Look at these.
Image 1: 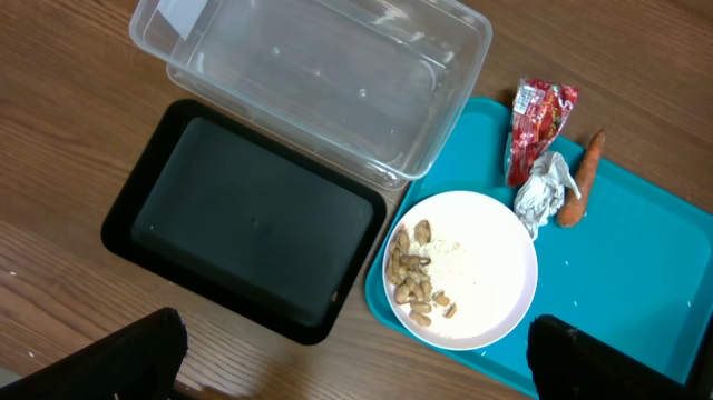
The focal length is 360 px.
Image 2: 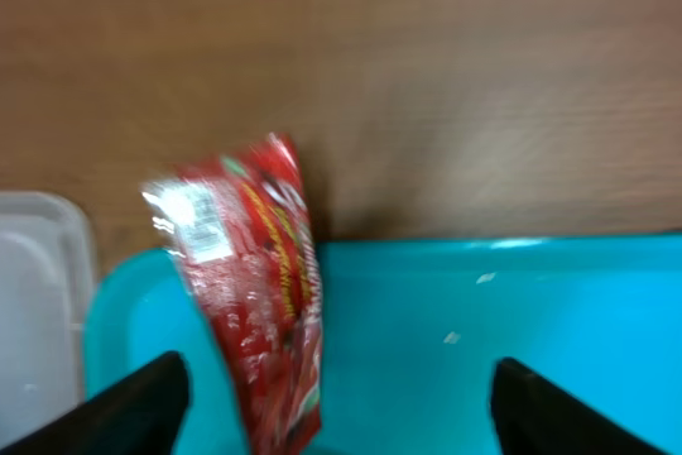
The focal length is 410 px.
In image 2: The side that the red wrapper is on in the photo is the left.
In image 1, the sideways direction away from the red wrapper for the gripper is left.
